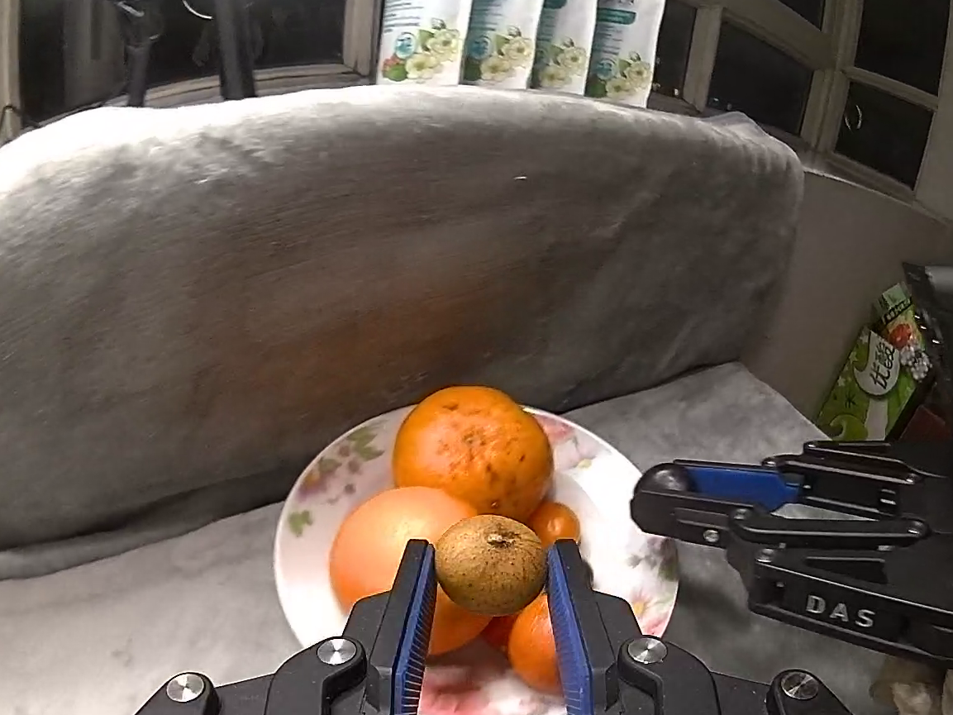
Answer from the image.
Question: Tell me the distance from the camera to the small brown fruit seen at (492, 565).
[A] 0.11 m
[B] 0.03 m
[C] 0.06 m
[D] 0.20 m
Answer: [A] 0.11 m

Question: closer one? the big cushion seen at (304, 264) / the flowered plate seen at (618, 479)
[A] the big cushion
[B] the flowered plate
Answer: [A] the big cushion

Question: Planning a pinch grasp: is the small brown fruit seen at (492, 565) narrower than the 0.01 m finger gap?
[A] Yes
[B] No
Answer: [B] No

